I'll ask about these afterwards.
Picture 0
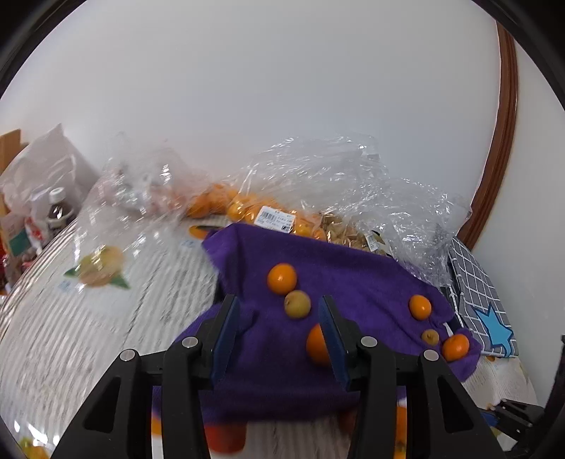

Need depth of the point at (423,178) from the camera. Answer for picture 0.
45.0 centimetres

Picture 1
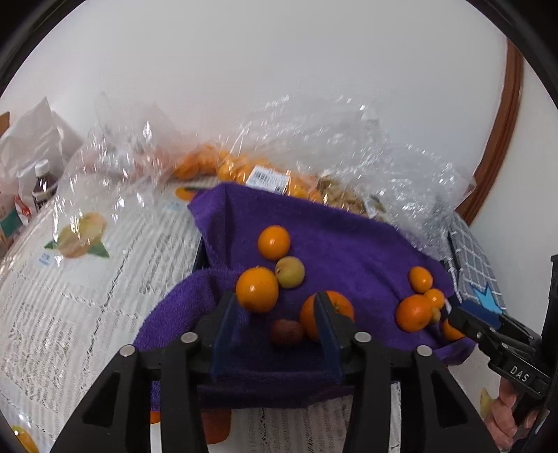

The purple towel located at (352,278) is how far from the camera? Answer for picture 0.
29.8 centimetres

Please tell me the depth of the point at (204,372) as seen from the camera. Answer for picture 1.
6.1 centimetres

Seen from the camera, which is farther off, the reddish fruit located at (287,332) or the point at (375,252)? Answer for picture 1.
The point at (375,252)

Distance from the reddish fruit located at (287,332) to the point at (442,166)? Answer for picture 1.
30.9 centimetres

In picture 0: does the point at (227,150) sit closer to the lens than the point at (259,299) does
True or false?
False

